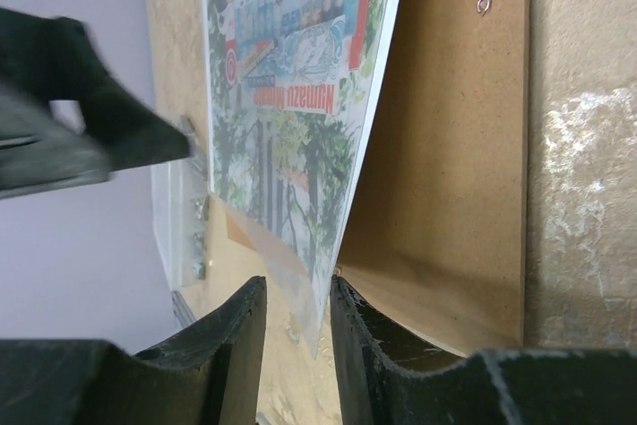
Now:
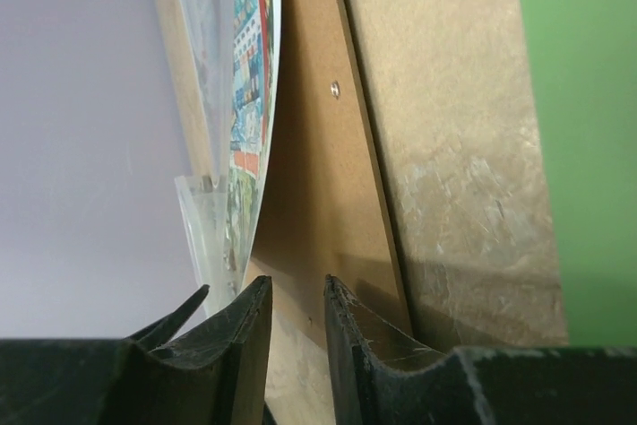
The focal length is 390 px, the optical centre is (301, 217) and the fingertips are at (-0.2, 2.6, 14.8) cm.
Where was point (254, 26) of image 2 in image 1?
out of view
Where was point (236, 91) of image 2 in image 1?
[285, 14]
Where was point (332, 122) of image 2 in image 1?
[464, 44]
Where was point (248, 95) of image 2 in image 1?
[312, 17]
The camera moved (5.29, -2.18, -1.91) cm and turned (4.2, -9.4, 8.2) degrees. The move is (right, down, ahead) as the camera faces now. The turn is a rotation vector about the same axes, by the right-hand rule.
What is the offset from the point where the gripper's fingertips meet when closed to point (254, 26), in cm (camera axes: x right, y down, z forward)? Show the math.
Match in image 1: out of view, so can't triangulate
Depth by eye ≈ 18.9 cm
Right of the camera = (x - centre x) * depth / focal length = (254 - 301) * 18.9 / 390 = -2.3 cm
Down from the camera = (y - centre y) * depth / focal length = (26 - 217) * 18.9 / 390 = -9.3 cm
Offset = (right, down, depth) - fingertips = (-2.3, -9.3, 18.9) - (-0.2, 2.6, 14.8) = (-2.1, -11.9, 4.1) cm
Would the fingertips close on that exact spot? no
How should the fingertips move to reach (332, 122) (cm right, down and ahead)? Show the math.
Match in image 1: (464, 44)
Lens distortion: small
Without the rotation = (464, 44) rotated by (-4.2, 9.4, -8.2) degrees = (511, 38)
Shift in x = 511 - 332 = 179 px
Pixels from centre = 511 - 301 = 210 px
Depth = (focal length * move right - pixels from centre * move ahead) / shift = (390 * 5.29 - 210 * (-1.91)) / 179 = (2063.1 - (-401.1)) / 179 = 2464.2 / 179 = 13.8 cm
Right of the camera = (x - centre x) * depth / focal length = (332 - 301) * 13.8 / 390 = 1.1 cm
Down from the camera = (y - centre y) * depth / focal length = (122 - 217) * 13.8 / 390 = -3.4 cm
Offset = (right, down, depth) - fingertips = (1.1, -3.4, 13.8) - (-0.2, 2.6, 14.8) = (1.3, -6.0, -1.0) cm
Would the fingertips close on that exact spot? no
